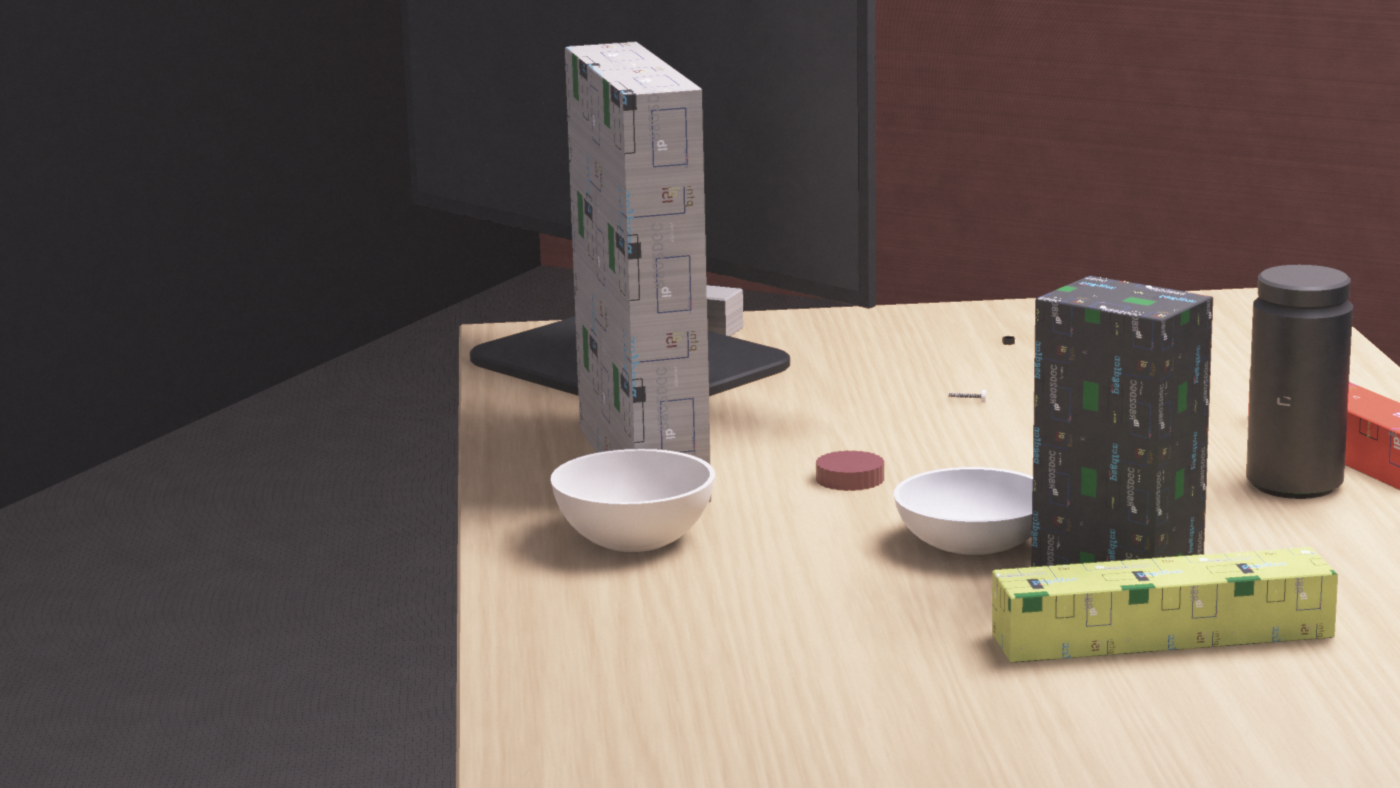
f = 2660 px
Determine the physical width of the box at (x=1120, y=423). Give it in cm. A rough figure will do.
11 centimeters
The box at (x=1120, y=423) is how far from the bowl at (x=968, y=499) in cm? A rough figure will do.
18 centimeters
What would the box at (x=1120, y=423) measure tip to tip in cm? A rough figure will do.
17 centimeters
